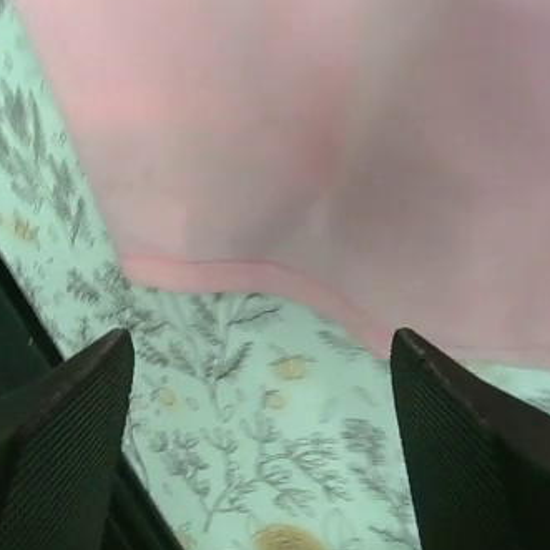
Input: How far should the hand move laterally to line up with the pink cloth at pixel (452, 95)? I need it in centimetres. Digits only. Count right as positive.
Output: +5.5
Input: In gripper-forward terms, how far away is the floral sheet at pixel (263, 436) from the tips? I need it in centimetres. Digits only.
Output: 4.0
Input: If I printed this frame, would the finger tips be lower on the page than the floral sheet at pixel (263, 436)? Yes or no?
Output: no
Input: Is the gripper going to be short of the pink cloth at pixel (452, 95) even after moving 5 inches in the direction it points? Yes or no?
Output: no
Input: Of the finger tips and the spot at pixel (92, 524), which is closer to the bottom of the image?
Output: the spot at pixel (92, 524)
